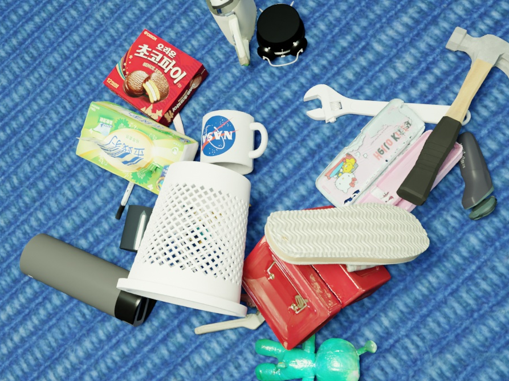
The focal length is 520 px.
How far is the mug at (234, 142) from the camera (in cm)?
89.8
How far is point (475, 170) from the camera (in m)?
0.800
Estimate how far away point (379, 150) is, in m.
0.818
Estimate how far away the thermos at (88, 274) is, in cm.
92.1
